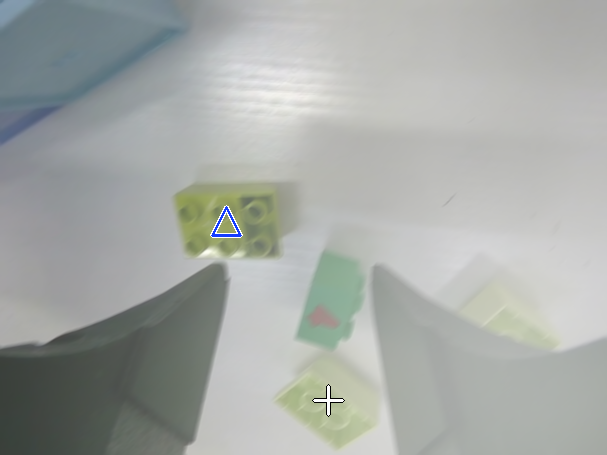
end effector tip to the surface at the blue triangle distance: 1.6 inches
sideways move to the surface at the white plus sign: 0.6 inches to the right
